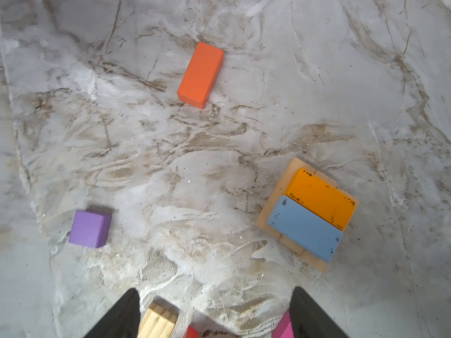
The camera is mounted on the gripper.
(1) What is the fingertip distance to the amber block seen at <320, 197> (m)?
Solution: 0.139 m
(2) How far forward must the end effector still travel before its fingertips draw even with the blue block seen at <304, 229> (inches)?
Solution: 3.3 in
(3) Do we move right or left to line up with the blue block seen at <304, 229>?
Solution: right
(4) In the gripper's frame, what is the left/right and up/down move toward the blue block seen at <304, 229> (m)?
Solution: right: 0.081 m / down: 0.030 m
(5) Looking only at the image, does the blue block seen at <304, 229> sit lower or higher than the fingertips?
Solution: higher
